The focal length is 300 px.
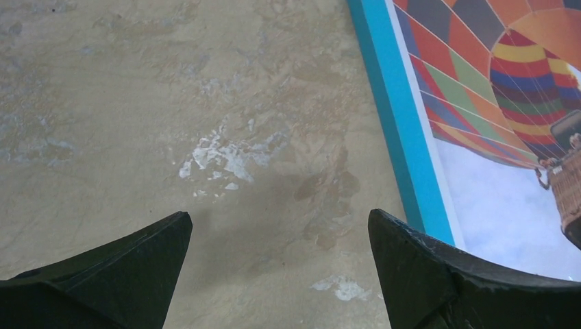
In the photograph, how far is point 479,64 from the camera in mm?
243

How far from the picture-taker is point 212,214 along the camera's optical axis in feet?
0.635

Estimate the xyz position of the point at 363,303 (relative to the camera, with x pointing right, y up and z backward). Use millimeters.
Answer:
(46, -92, -198)

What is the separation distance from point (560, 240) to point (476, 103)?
12.3 cm

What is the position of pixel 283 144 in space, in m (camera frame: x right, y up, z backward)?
(-0.008, 0.016, -0.211)

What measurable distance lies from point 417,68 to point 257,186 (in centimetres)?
15.4

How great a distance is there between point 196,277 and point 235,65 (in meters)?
0.149

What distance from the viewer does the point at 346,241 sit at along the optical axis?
0.205 m

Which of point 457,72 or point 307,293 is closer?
point 307,293

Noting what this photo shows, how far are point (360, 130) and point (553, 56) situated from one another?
0.642 feet

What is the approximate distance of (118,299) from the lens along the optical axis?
0.087m

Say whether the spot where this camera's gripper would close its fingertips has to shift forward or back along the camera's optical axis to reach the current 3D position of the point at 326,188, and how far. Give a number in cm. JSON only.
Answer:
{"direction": "forward", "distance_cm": 6.1}

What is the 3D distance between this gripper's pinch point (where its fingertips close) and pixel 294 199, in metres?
0.057

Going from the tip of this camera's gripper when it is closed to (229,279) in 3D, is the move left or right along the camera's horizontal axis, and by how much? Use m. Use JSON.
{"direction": "left", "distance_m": 0.034}

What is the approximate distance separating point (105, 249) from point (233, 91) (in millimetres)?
145

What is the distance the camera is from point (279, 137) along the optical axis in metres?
0.212

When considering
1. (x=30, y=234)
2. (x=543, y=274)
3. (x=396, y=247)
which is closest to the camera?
(x=396, y=247)

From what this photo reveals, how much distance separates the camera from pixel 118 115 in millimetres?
196

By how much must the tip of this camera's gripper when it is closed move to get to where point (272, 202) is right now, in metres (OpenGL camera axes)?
(-0.008, 0.001, -0.053)

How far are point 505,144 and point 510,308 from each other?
225 millimetres

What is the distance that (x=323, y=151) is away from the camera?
215mm

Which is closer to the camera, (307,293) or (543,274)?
(307,293)

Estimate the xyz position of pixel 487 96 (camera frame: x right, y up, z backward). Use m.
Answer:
(0.157, 0.058, -0.238)

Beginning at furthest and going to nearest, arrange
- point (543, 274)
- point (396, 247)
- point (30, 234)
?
point (543, 274) > point (30, 234) > point (396, 247)

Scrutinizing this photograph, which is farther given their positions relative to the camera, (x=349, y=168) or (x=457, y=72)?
(x=457, y=72)

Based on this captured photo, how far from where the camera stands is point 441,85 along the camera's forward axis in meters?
0.231

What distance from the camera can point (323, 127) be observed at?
0.219 metres
